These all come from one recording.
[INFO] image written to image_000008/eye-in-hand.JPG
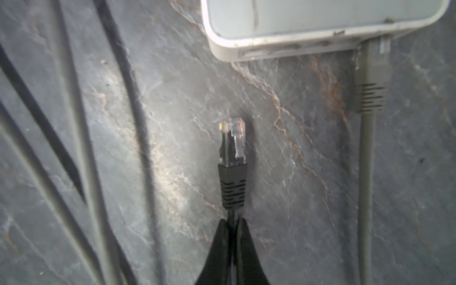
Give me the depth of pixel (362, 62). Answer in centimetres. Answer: 8.1 cm
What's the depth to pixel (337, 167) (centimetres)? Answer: 9.9 cm
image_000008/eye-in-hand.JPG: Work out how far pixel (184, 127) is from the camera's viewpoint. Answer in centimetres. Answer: 9.2 cm
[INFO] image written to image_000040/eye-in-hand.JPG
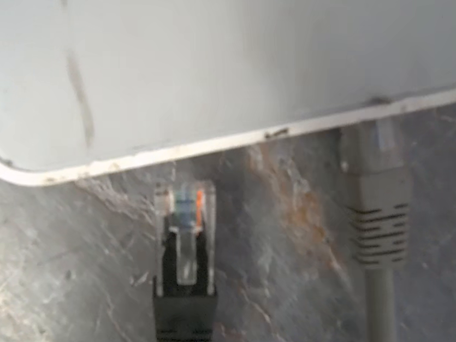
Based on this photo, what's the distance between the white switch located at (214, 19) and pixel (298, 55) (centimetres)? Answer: 1.7 cm
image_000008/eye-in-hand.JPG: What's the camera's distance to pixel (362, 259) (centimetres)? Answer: 10.4 cm
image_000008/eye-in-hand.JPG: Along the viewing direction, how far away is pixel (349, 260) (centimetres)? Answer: 10.8 cm
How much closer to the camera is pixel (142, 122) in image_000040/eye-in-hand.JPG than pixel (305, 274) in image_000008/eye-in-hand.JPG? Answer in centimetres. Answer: 4.1 cm
